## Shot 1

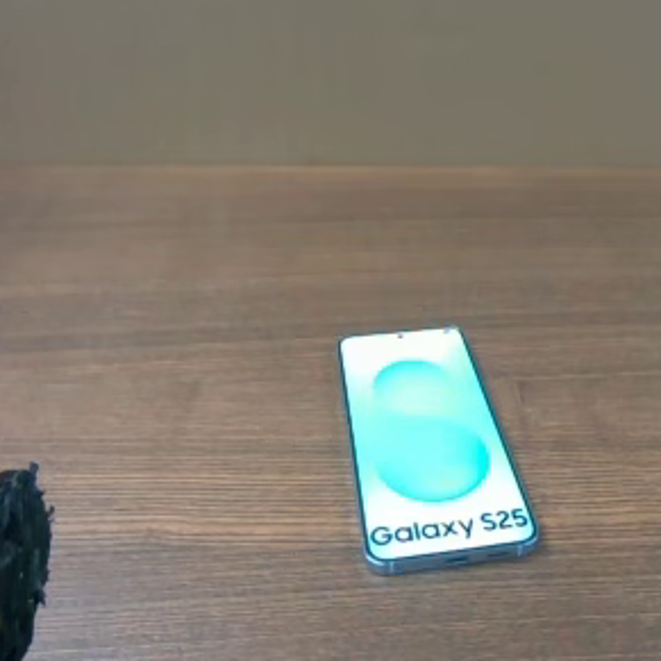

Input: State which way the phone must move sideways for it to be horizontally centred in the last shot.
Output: left
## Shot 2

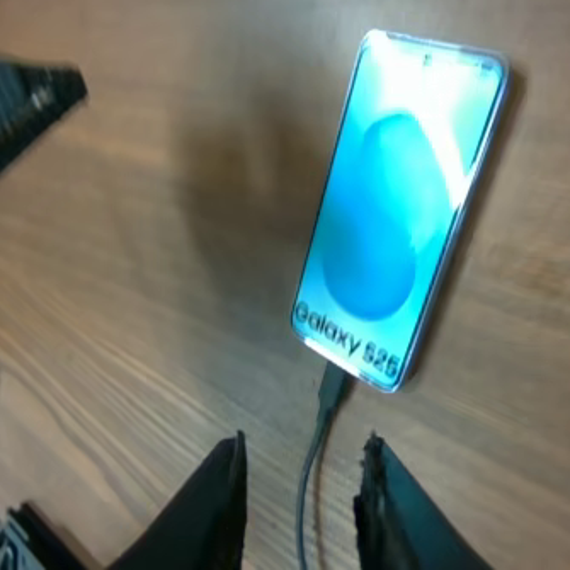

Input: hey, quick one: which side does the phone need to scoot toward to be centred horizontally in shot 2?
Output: left
